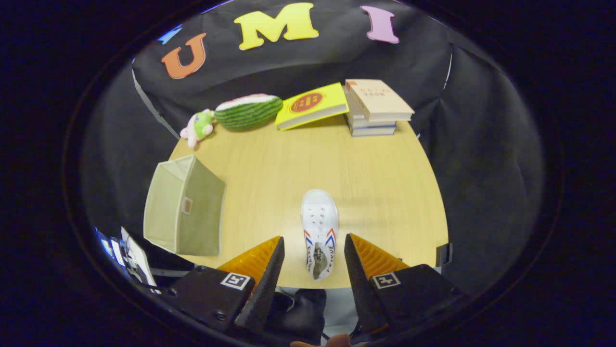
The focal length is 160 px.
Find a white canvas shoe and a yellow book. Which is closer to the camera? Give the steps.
White canvas shoe: pixel (319, 211), depth ≈ 33.6 cm
Yellow book: pixel (317, 104), depth ≈ 47.5 cm
Comparison: 33.6 < 47.5
Closer: white canvas shoe
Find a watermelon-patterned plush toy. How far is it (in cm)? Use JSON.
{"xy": [247, 111], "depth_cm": 48.6}
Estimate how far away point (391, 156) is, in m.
0.465
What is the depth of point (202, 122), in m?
0.536
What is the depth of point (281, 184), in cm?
45.3
